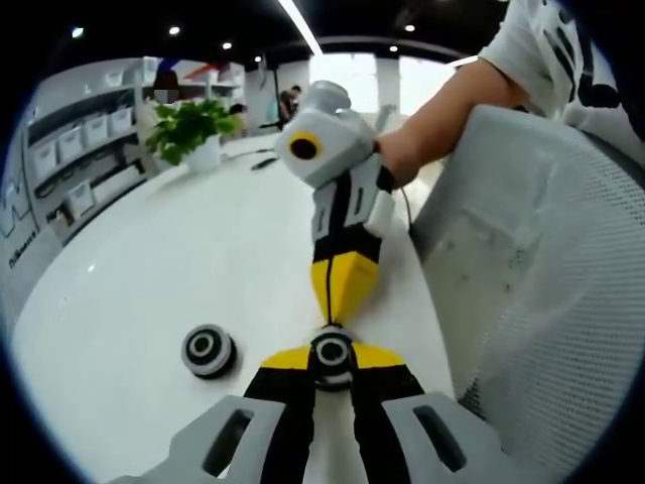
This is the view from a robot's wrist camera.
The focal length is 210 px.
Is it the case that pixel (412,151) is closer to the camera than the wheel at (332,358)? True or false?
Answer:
false
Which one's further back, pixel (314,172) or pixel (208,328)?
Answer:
pixel (314,172)
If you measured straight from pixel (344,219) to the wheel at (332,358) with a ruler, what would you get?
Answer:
12 cm
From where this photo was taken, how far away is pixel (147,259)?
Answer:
24 cm
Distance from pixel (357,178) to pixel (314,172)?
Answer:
4 cm
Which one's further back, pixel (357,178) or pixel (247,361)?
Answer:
pixel (357,178)
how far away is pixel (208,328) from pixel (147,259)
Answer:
21 cm
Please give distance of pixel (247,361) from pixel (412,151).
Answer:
25 cm
